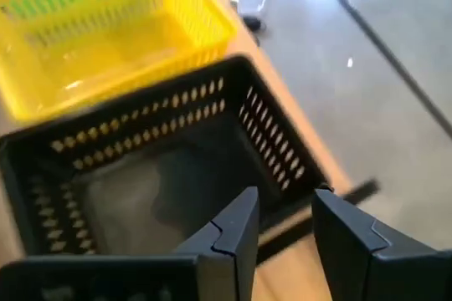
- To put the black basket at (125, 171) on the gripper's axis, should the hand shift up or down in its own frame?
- In the gripper's frame, pointing straight at the black basket at (125, 171) requires the gripper to move down.
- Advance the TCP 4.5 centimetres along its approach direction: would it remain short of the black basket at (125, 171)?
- yes
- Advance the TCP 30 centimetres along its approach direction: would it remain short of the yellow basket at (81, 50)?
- no
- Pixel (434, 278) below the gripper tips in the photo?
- Yes.
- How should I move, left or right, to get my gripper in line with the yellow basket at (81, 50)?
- From what I can see, left.
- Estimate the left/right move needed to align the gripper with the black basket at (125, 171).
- My estimate is 11.7 centimetres to the left.
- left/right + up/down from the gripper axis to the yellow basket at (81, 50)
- Move the gripper 18.0 centimetres to the left and 5.5 centimetres up.
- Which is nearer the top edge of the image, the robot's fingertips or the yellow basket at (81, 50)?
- The yellow basket at (81, 50) is closer to the top edge than the robot's fingertips.
